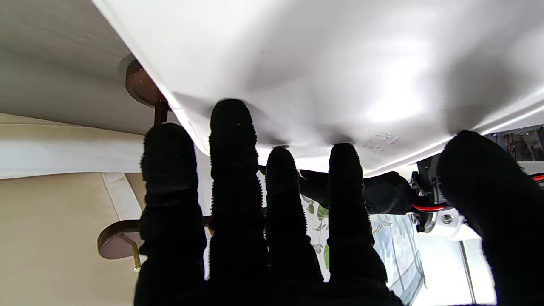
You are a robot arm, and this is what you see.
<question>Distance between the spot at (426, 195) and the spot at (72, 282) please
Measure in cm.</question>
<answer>46.9 cm</answer>
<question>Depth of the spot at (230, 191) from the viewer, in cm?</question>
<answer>9.0 cm</answer>
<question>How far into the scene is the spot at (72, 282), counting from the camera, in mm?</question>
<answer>315 mm</answer>
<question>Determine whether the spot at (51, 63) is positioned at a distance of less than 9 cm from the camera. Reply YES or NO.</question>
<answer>NO</answer>
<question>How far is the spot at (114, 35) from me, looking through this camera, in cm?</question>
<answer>19.4 cm</answer>
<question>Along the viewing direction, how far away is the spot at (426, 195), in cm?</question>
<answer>25.4 cm</answer>
